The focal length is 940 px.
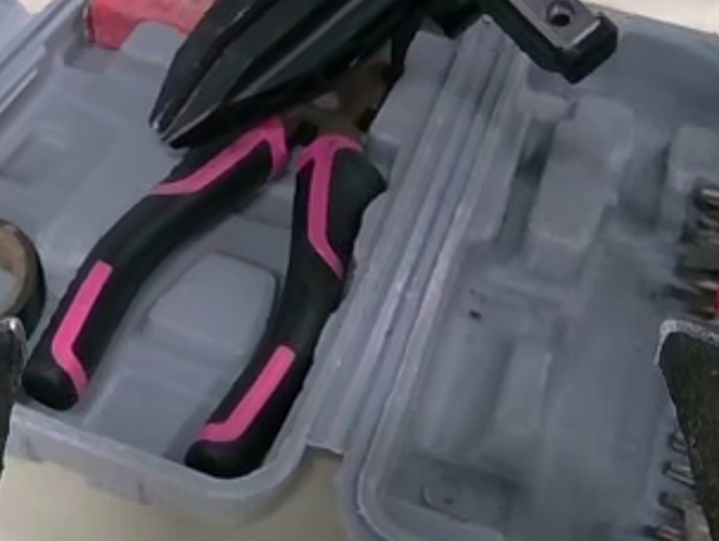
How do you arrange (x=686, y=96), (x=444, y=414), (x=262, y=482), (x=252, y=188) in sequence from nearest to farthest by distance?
(x=262, y=482) → (x=444, y=414) → (x=252, y=188) → (x=686, y=96)

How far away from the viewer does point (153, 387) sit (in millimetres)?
203

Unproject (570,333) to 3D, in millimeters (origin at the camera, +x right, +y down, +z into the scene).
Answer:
(50, 15, 231)

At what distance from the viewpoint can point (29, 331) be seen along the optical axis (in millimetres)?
205

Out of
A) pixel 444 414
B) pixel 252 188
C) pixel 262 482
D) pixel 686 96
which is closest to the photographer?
pixel 262 482

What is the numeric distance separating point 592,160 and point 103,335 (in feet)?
0.46

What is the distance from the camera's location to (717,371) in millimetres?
98

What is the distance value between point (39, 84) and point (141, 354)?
9.7cm

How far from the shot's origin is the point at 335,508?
0.20 meters

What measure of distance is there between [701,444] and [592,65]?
114 mm

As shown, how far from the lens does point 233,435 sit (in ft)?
0.61

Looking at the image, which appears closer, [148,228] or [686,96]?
[148,228]

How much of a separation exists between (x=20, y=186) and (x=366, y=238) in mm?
91

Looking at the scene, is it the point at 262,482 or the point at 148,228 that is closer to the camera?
the point at 262,482

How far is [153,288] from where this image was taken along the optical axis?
8.67 inches

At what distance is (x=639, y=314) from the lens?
0.781ft

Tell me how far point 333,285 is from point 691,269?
0.314ft

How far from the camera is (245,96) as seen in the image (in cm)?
22.2

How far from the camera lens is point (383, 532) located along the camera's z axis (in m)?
0.17

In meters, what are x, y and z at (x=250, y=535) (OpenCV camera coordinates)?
(-0.023, 0.054, 0.190)

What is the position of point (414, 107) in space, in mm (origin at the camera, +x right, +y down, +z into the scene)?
(14, -45, 268)

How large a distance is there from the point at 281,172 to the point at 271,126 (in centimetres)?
1.2
